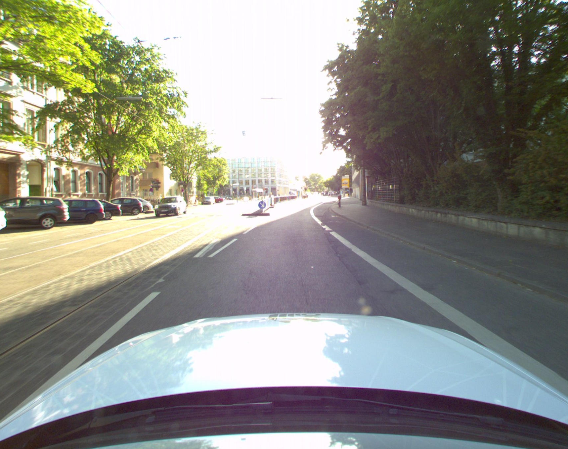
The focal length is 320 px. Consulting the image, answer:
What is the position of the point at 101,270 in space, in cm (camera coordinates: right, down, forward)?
(-379, 90, 689)

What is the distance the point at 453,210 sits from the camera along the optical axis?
13.2 metres

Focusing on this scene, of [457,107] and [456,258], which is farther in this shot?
[457,107]

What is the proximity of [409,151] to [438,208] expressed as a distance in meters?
7.03

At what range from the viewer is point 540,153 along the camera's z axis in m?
8.89

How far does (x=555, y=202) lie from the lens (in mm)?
8162

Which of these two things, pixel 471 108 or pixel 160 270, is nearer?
pixel 160 270

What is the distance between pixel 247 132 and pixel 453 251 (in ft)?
53.1

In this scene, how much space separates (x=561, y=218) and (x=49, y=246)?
15775 mm

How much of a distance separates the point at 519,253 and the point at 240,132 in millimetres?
17097

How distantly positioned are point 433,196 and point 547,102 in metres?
6.35

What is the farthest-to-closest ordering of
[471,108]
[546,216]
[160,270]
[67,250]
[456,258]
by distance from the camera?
[471,108], [67,250], [546,216], [456,258], [160,270]

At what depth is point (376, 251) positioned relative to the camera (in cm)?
869

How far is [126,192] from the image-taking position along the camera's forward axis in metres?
36.1

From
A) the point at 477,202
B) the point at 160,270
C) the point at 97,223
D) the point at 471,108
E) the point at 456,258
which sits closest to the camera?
the point at 160,270

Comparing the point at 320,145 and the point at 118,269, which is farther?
the point at 320,145

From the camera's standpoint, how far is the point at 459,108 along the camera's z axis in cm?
1068

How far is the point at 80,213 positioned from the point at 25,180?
7132 millimetres

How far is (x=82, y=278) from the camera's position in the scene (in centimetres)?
626

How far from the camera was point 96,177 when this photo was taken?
3248 cm

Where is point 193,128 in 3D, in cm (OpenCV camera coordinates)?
(-1454, -1531, 5031)

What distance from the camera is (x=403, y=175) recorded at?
2270cm

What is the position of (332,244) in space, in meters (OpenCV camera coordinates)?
(1.51, 0.57, 9.94)
